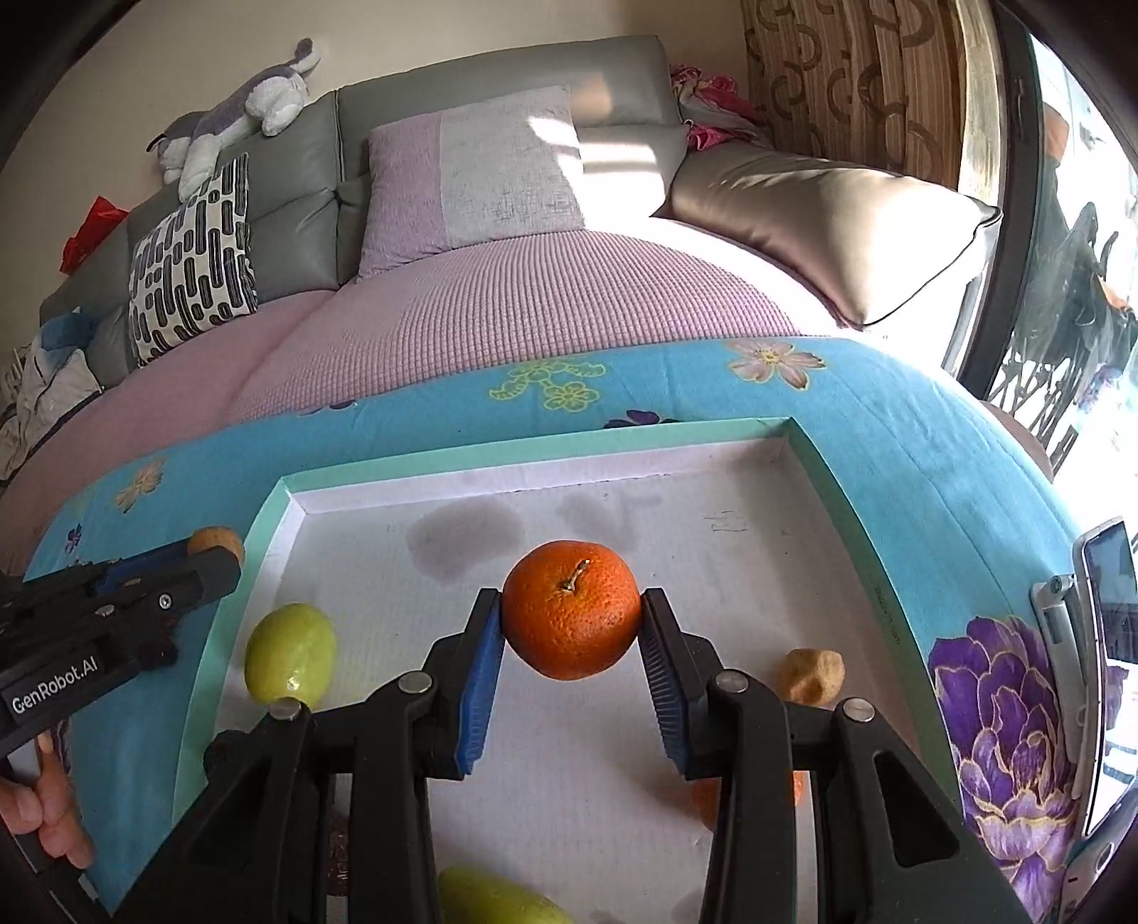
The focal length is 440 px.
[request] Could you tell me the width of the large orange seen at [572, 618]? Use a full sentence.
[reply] From the image, the width of the large orange seen at [572, 618] is estimated at 3.6cm.
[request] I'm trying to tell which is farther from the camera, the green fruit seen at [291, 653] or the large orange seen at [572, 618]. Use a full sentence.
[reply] From the camera's viewpoint, the farther of the green fruit seen at [291, 653] and the large orange seen at [572, 618] is the green fruit.
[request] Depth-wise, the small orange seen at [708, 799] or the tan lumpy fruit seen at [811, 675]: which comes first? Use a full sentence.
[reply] Depth-wise, of the small orange seen at [708, 799] and the tan lumpy fruit seen at [811, 675], the nearer is the small orange.
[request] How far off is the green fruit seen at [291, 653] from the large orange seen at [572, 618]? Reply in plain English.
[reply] Straight-line distance, the large orange seen at [572, 618] to the green fruit seen at [291, 653]: 11.5cm.
